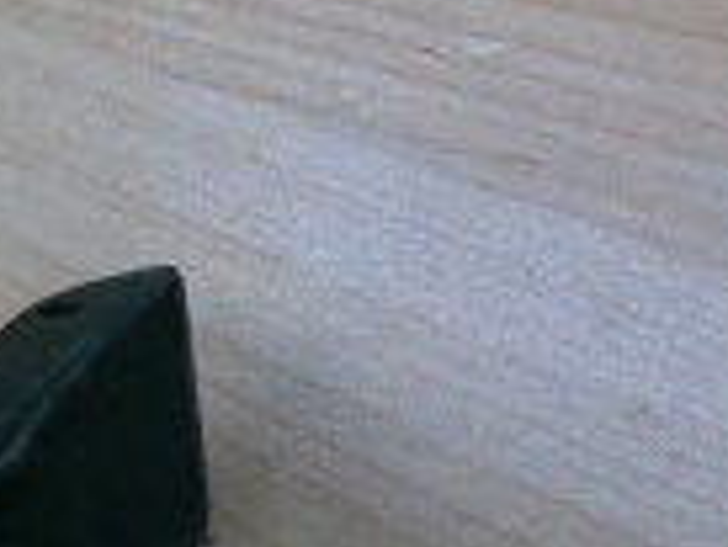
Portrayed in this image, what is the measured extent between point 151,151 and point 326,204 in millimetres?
20

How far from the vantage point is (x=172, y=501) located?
94 millimetres

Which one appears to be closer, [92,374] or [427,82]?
[92,374]

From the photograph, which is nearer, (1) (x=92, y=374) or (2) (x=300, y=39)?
(1) (x=92, y=374)

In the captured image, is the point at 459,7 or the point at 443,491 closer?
the point at 443,491

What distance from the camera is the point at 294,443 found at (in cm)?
10.6

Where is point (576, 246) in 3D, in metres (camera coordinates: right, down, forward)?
(0.021, -0.003, 0.111)

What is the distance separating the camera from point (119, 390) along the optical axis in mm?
83

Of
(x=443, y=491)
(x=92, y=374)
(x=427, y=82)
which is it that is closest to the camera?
(x=92, y=374)

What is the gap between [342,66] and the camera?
0.125 m

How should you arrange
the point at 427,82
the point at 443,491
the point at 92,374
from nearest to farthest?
1. the point at 92,374
2. the point at 443,491
3. the point at 427,82

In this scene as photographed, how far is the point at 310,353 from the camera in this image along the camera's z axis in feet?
0.362

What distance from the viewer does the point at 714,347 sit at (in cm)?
10.4

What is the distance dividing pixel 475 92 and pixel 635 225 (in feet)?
0.075

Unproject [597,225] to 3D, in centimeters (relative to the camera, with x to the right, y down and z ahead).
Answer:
(2.3, -0.5, 11.2)

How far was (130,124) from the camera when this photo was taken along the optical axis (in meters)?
0.126

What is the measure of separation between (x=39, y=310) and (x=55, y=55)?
0.168 ft

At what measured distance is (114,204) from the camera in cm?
12.2

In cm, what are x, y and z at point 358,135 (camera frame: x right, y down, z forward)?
(0.0, -1.4, 12.1)

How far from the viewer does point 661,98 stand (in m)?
0.117

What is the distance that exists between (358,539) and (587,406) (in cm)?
2.3

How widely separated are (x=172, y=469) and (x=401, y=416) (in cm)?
2.3

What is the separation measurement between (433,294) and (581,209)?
1.7cm
